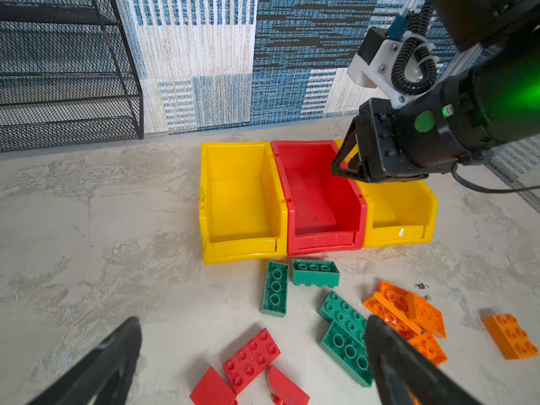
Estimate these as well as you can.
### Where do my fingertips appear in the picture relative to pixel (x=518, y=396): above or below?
Above.

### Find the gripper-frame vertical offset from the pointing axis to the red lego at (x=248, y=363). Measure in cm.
19.3 cm down.

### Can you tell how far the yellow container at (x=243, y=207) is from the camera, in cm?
Around 40.5 cm.

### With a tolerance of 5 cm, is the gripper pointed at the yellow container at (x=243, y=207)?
No.

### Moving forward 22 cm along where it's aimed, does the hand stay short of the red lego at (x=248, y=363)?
No.

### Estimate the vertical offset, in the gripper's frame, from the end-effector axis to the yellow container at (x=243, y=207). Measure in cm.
11.1 cm down.

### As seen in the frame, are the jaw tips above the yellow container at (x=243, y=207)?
No.

